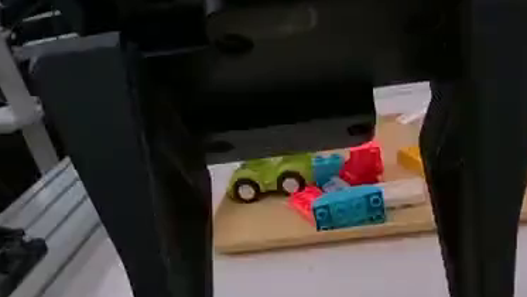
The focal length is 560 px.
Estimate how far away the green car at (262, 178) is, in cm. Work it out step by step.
Physical size ≈ 8.7 cm
Endpoints: (229, 185), (311, 169)
Size in the image = √((311 − 229)² + (185 − 169)²) = 84 px
Distance from the camera = focal length × physical size / size in the image = 560 × 8.7 / 84 = 58.0 cm
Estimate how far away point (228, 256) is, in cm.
50.4
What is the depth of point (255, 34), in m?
0.11
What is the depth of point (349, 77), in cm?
13.6
